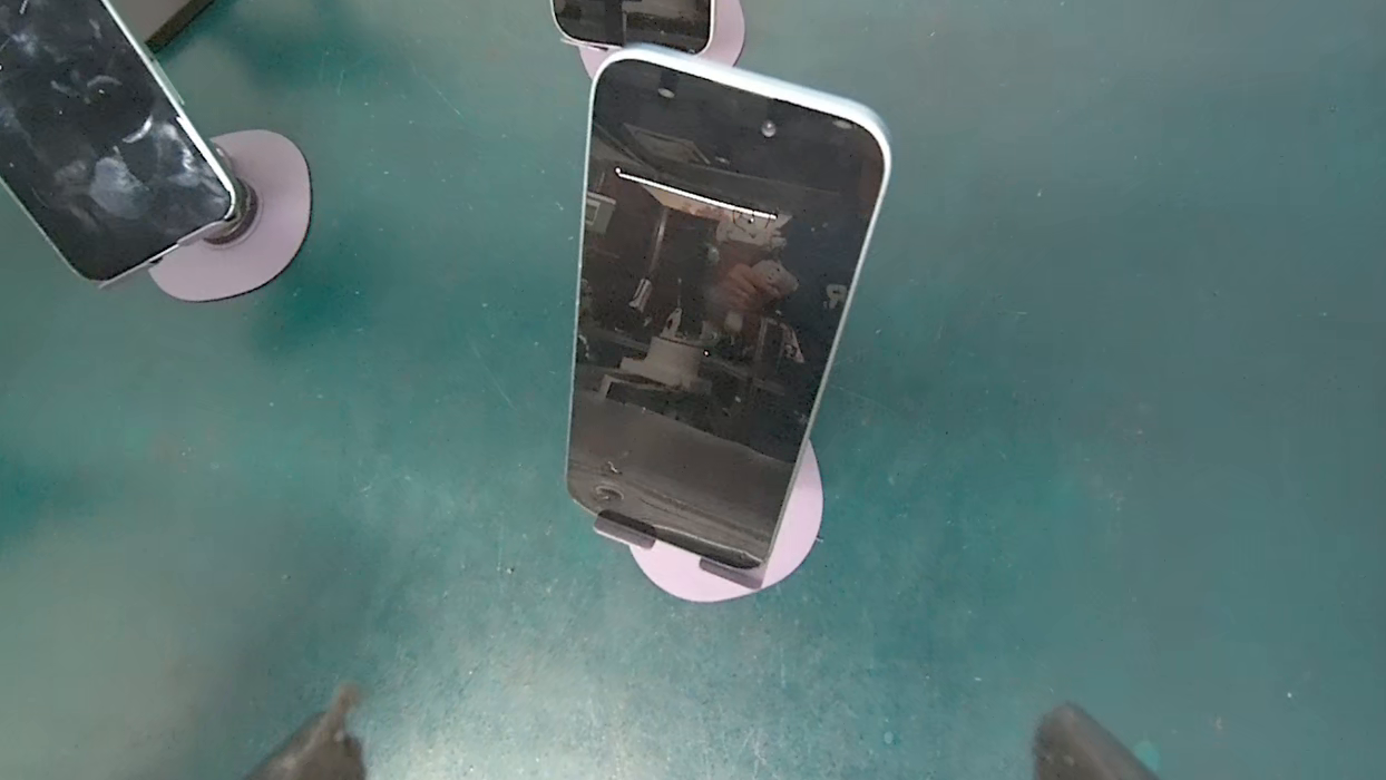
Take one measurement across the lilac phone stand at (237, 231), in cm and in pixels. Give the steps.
Actual span ≈ 8.4 cm
Endpoints: (205, 300), (282, 135)
Span in the image = sqrt((282 - 205)^2 + (300 - 135)^2) = 182 px
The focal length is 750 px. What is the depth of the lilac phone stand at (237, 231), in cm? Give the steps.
Distance from the camera = focal length * actual span / span in the image = 750 * 8.4 / 182 = 34.6 cm
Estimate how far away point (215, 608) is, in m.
0.310
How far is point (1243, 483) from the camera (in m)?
0.294
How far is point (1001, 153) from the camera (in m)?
0.343
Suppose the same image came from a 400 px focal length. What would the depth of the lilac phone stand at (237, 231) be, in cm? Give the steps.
Distance from the camera = focal length * actual span / span in the image = 400 * 8.4 / 182 = 18.5 cm
